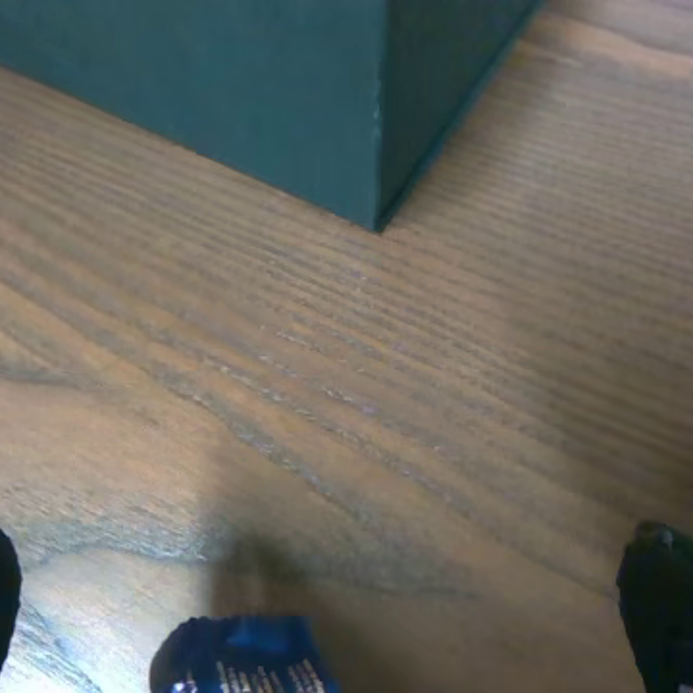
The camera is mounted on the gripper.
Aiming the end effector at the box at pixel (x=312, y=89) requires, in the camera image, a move up.
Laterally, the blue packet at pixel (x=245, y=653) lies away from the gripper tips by 0.5 inches left.
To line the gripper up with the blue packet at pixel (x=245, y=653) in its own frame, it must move 1.3 inches down.
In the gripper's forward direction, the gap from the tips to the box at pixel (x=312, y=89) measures 3.5 inches.
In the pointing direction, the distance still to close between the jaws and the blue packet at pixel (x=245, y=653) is 0.5 inches.
